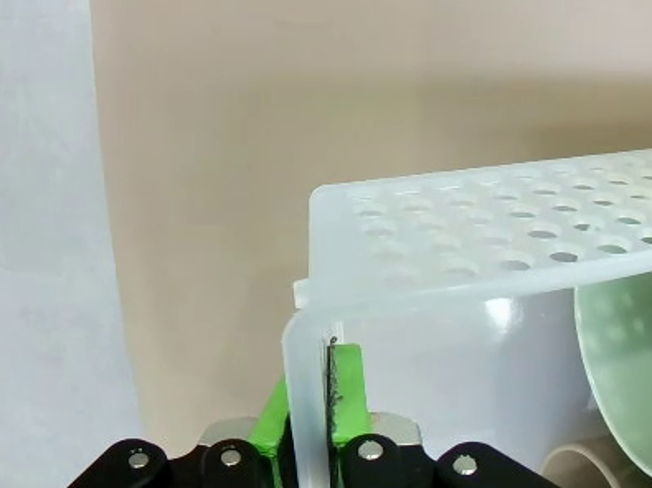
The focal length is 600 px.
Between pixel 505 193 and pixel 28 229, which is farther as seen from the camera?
pixel 28 229

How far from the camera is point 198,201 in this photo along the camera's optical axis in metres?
0.23

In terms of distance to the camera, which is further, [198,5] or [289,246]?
[289,246]

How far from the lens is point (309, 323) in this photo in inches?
4.29

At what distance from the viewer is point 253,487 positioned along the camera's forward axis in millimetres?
98

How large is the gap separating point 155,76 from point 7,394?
1.63 metres

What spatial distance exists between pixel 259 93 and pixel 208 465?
145 millimetres

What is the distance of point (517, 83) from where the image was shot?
20.3 cm

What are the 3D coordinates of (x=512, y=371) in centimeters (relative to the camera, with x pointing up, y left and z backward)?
(-4.9, -7.1, -21.7)

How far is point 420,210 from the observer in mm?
142

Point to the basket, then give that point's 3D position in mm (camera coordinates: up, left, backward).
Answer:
[563,206], at (8, -58, -137)

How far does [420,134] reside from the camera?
0.701 feet

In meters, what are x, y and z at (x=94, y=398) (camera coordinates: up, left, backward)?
(-0.417, 0.608, -1.474)

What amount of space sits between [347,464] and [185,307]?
0.17 m

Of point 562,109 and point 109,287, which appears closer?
point 562,109

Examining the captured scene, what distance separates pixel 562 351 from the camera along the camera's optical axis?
21.5cm

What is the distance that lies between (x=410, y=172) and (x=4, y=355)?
1560 millimetres

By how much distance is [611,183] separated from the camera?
14.8 cm
